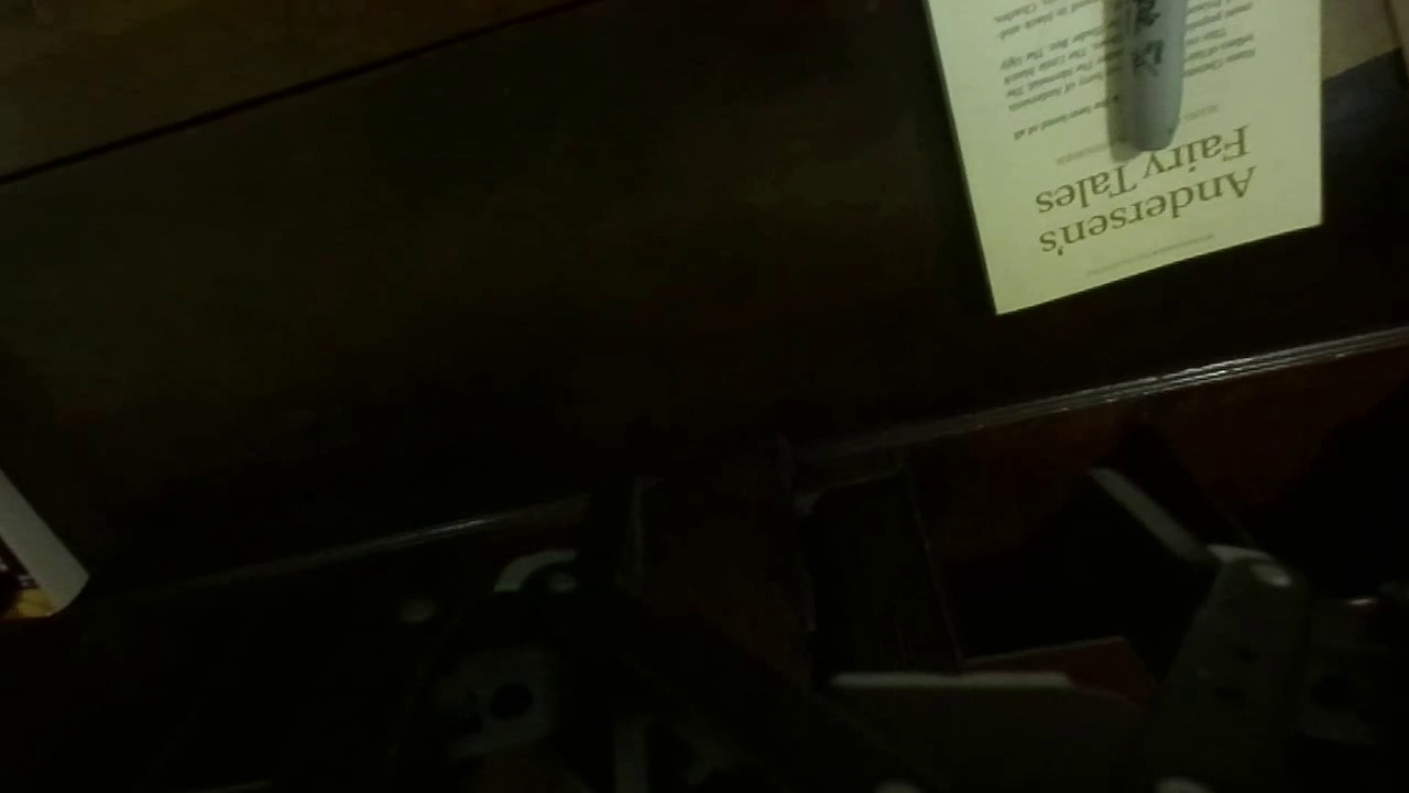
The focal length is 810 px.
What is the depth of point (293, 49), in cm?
32.5
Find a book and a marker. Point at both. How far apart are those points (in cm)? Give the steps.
Book: pixel (1062, 165), depth ≈ 32.2 cm
Marker: pixel (1148, 88), depth ≈ 29.0 cm
Gap in the image plane ≈ 2.5 cm
Depth gap = 32.2 - 29.0 = 3.2 cm
Total distance = sqrt(gap in the image plane^2 + depth gap^2) = sqrt(2.5^2 + 3.2^2) = 4.1 cm
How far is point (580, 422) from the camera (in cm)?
41.4
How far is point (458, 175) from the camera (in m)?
0.350
